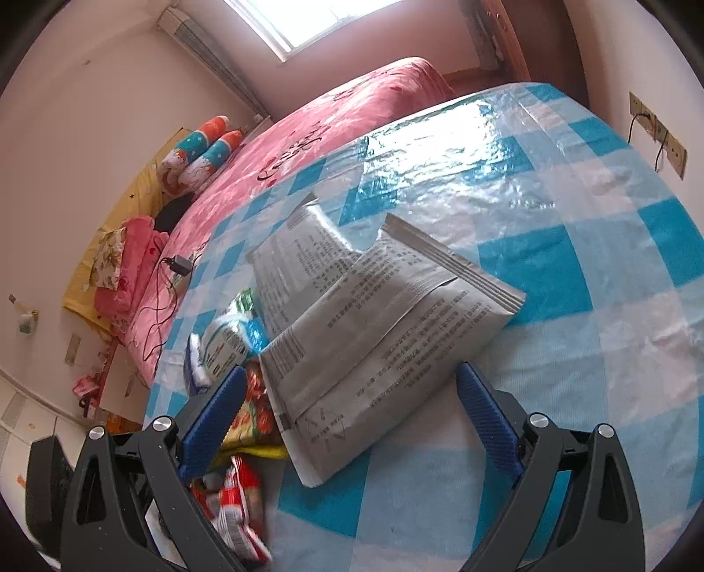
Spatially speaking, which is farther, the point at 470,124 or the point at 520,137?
the point at 470,124

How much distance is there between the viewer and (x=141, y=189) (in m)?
1.645

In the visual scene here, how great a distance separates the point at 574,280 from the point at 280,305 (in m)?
0.189

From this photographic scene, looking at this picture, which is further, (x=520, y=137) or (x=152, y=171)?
(x=152, y=171)

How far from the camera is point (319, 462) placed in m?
0.119

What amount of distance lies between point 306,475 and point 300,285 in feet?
0.410

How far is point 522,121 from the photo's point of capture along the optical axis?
0.180 metres

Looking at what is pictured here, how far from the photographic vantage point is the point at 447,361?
0.113 metres

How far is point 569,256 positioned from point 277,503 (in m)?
0.224

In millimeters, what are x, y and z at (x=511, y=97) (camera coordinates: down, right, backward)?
(-219, 175, -207)

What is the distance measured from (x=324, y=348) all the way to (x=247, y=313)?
0.322 feet

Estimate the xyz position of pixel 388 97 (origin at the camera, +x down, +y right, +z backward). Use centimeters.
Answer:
(-63.8, 11.0, -72.1)

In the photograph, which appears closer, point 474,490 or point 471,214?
point 474,490

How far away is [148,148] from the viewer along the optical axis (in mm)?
1670

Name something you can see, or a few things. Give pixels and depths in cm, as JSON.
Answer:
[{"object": "blue-and-white checked cloth", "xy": [572, 264], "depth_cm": 10.9}]

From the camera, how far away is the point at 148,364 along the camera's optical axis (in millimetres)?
653

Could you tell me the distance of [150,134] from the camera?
165.2 cm

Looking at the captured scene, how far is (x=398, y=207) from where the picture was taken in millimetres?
208
